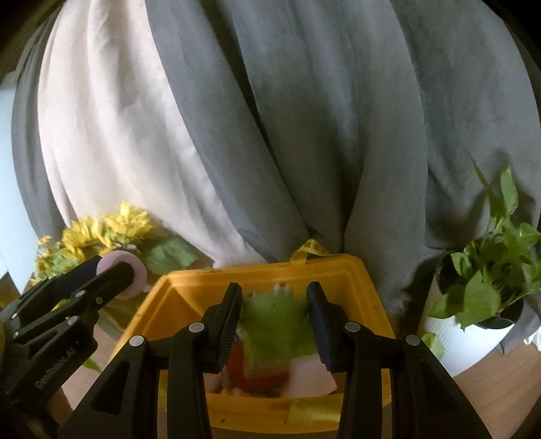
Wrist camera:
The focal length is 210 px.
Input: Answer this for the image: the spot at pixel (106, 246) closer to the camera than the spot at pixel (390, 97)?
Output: No
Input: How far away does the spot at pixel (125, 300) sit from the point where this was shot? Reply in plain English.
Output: Around 261 millimetres.
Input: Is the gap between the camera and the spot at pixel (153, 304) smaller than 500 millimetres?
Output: Yes
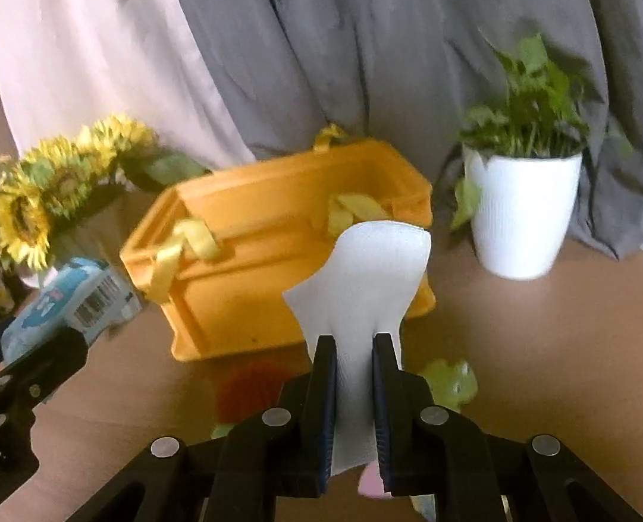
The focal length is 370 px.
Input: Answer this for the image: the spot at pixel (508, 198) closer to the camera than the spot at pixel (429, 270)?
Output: Yes
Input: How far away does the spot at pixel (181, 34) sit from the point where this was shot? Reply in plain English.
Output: Around 447 millimetres.
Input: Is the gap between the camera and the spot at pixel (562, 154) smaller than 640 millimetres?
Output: Yes
